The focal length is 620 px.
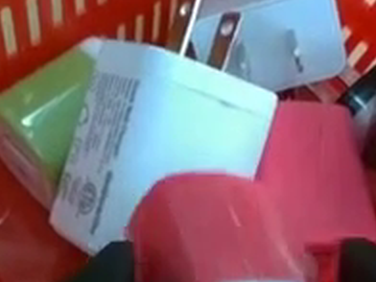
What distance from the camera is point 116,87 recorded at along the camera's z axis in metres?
0.136

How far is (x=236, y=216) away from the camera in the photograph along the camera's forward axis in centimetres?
10.4

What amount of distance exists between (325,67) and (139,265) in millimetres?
80

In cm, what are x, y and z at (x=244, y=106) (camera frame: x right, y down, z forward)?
(1.2, -0.7, 13.4)

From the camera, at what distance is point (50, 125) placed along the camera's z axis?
15.2cm

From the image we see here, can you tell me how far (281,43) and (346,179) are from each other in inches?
1.50

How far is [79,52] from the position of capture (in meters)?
0.163

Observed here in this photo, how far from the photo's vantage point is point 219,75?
132 millimetres

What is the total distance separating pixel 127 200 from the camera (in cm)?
13.0

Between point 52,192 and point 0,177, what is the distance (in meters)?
0.027

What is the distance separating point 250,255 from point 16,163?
8.3cm

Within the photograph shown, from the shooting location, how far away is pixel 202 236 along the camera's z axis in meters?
0.101

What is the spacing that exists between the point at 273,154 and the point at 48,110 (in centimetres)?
5.6

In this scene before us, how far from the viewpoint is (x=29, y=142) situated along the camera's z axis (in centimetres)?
14.9

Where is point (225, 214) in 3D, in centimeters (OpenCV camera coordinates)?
(0.6, 1.2, 10.4)

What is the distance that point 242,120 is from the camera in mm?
133

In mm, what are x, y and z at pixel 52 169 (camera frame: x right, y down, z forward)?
(-32, 7, 149)
